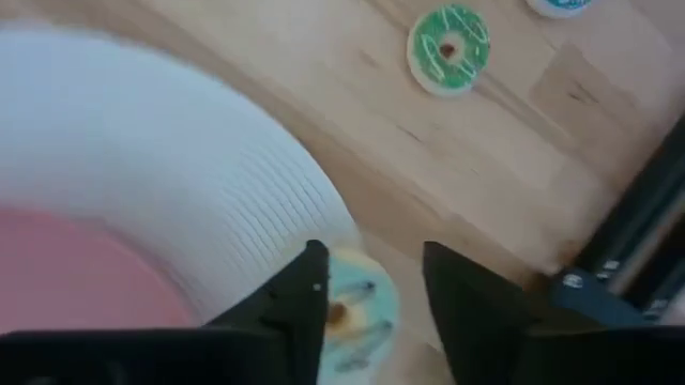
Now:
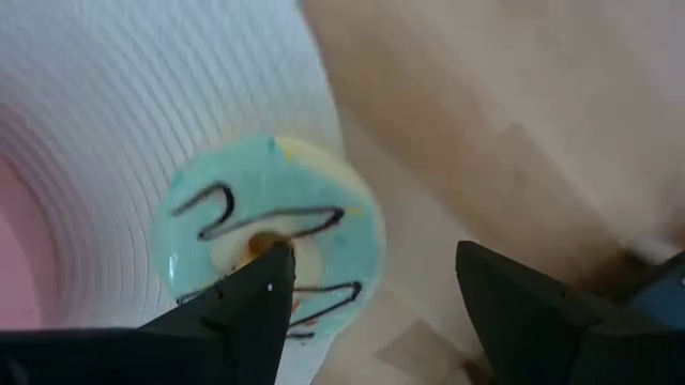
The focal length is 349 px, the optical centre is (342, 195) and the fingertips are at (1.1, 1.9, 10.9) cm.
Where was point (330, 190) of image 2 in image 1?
[364, 273]
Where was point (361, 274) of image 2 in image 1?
[389, 319]
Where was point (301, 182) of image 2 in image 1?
[349, 272]
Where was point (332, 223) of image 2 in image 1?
[369, 292]
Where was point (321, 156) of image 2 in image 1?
[355, 255]
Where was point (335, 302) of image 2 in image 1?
[378, 338]
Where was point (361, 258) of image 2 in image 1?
[388, 310]
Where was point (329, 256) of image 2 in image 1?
[369, 312]
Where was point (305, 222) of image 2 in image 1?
[356, 295]
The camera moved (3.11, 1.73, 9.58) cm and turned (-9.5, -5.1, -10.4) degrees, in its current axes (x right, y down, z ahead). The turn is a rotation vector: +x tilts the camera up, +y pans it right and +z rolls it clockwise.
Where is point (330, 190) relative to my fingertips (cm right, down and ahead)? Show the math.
Match in image 1: (364, 273)
Lens distortion: small
Without the rotation = (364, 273) rotated by (9.5, 5.1, 10.4) degrees = (385, 220)
Parallax in x = 385 - 330 = 55 px
Pixels from centre = 385 - 342 = 43 px
Depth = (focal length × move right - pixels from centre × move ahead) / parallax = (349 × 3.11 - 43 × 9.58) / 55 = (1085.39 - 411.94) / 55 = 673.45 / 55 = 12.2 cm
Right of the camera = (x - centre x) × depth / focal length = (330 - 342) × 12.2 / 349 = -0.4 cm
Down from the camera = (y - centre y) × depth / focal length = (190 - 195) × 12.2 / 349 = -0.2 cm
Offset = (right, down, depth) - fingertips = (-0.4, -0.2, 12.2) - (1.1, 1.9, 10.9) = (-1.5, -2.1, 1.3) cm
Is that point where the fingertips would close? no
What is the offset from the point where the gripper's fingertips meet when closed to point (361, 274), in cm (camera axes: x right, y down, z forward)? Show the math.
Match in image 1: (389, 319)
Lens distortion: small
Without the rotation = (389, 319) rotated by (9.5, 5.1, 10.4) degrees = (401, 267)
Parallax in x = 401 - 361 = 40 px
Pixels from centre = 401 - 342 = 59 px
Depth = (focal length × move right - pixels from centre × move ahead) / parallax = (349 × 3.11 - 59 × 9.58) / 40 = (1085.39 - 565.22) / 40 = 520.17 / 40 = 13.0 cm
Right of the camera = (x - centre x) × depth / focal length = (361 - 342) × 13.0 / 349 = 0.7 cm
Down from the camera = (y - centre y) × depth / focal length = (274 - 195) × 13.0 / 349 = 2.9 cm
Offset = (right, down, depth) - fingertips = (0.7, 2.9, 13.0) - (1.1, 1.9, 10.9) = (-0.4, 1.0, 2.1) cm
Is that point where the fingertips would close? no
